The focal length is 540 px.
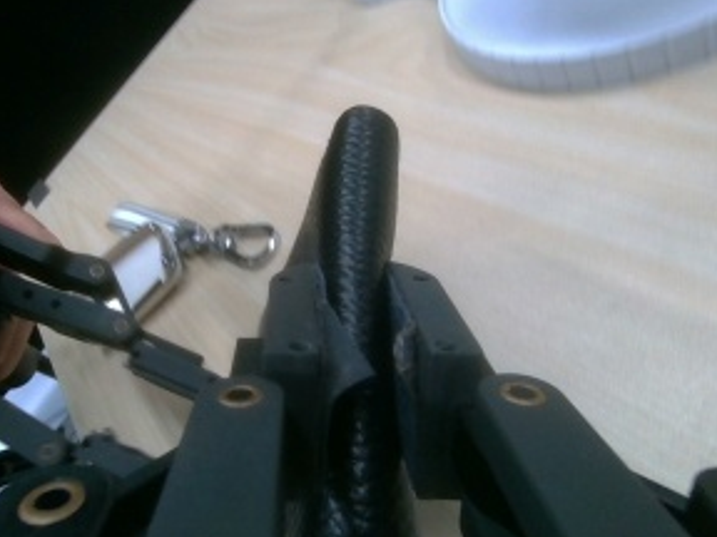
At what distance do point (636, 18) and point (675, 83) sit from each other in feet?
0.085

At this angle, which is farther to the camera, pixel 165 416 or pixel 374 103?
pixel 374 103

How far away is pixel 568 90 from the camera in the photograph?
0.687 feet

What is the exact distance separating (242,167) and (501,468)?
269 millimetres

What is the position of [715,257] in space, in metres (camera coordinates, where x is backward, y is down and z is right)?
(-0.155, -0.003, 0.094)

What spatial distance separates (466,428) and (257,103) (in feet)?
0.987

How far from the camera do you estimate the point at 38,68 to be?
0.585m

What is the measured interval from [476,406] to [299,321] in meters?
0.029

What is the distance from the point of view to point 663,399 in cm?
14.3

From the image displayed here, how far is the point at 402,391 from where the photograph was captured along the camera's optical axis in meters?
0.087

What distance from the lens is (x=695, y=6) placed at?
18.3 centimetres

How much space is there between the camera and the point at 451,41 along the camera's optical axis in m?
0.264

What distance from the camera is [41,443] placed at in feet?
0.514

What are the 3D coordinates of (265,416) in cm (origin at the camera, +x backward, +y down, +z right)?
(-6.5, 1.8, -1.1)

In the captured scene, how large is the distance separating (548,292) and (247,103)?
242 millimetres

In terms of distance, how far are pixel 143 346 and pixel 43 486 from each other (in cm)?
12.5

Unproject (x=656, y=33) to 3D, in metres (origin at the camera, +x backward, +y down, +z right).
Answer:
(-0.186, -0.076, 0.095)

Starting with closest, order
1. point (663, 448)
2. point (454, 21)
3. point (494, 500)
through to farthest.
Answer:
1. point (494, 500)
2. point (663, 448)
3. point (454, 21)

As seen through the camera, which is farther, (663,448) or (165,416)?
(165,416)

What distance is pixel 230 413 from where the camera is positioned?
6.5 centimetres

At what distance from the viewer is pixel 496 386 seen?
0.074m

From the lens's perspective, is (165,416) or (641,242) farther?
(165,416)

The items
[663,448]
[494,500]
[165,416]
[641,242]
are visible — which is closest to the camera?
[494,500]
